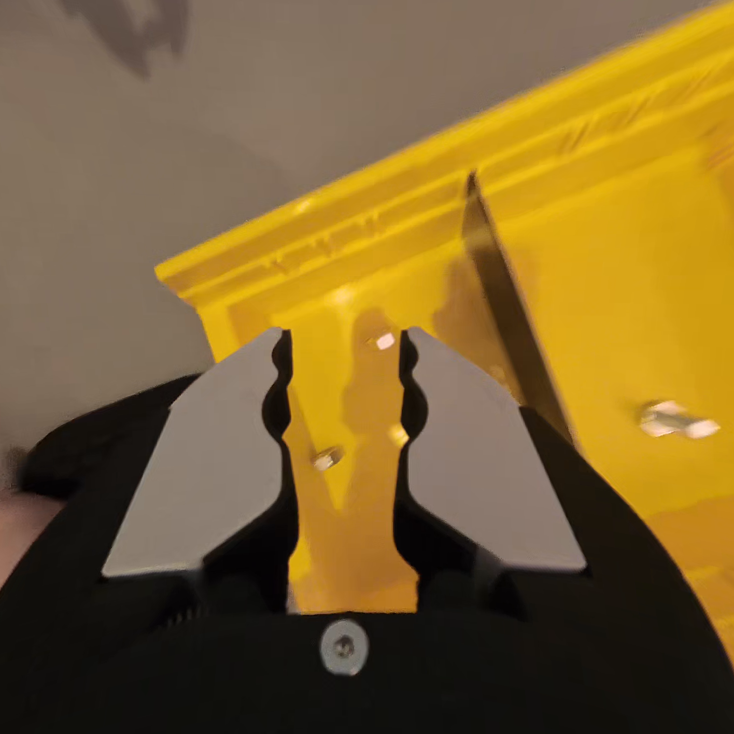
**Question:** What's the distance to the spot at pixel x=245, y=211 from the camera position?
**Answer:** 267 millimeters

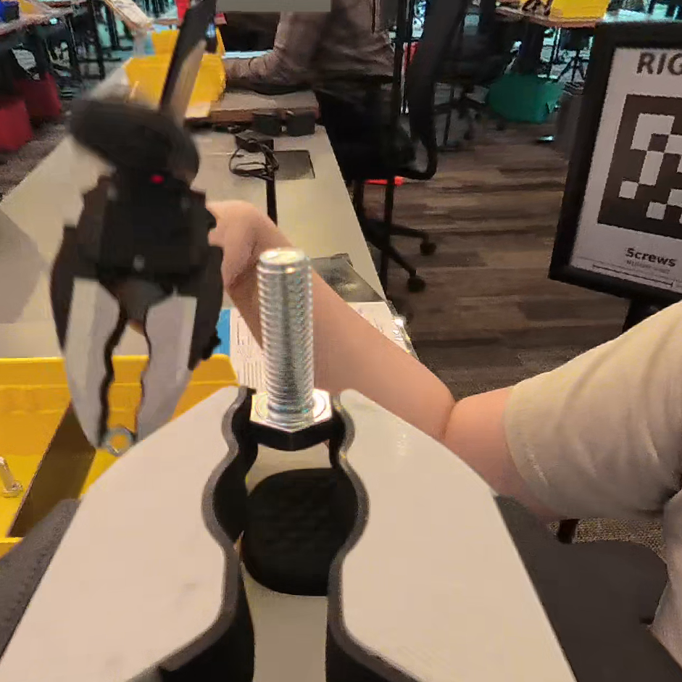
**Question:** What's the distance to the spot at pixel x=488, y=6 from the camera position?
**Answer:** 4402 millimeters

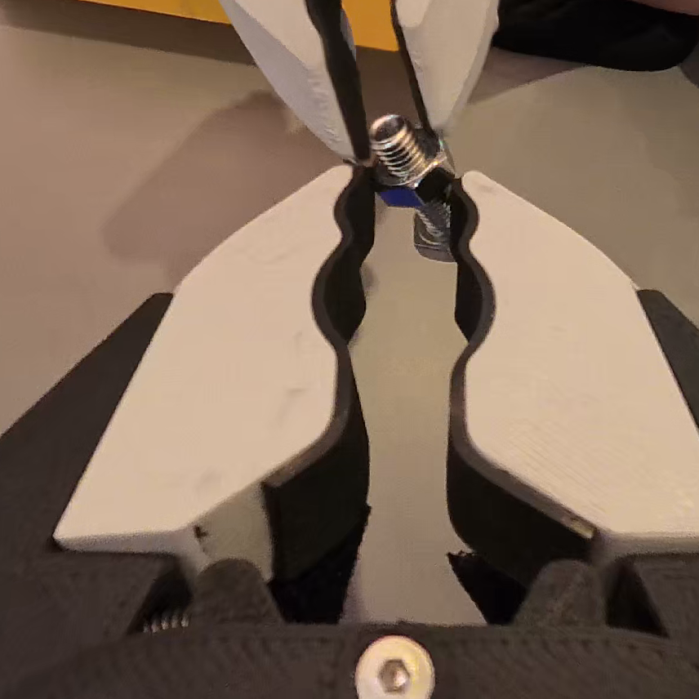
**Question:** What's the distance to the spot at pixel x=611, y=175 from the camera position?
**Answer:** 384 millimeters

